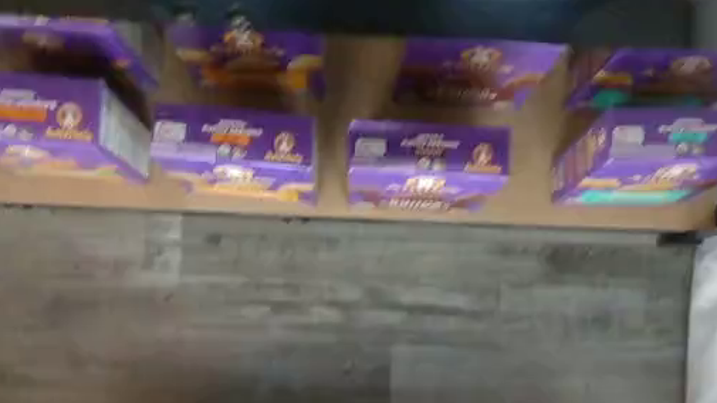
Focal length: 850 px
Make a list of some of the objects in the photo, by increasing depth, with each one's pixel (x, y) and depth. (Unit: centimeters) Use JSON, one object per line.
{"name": "purple snack box", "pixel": [209, 149], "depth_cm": 72.6}
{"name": "purple snack box", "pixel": [392, 165], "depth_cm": 73.2}
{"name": "purple snack box", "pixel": [236, 56], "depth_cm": 81.6}
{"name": "purple snack box", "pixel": [443, 71], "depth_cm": 82.7}

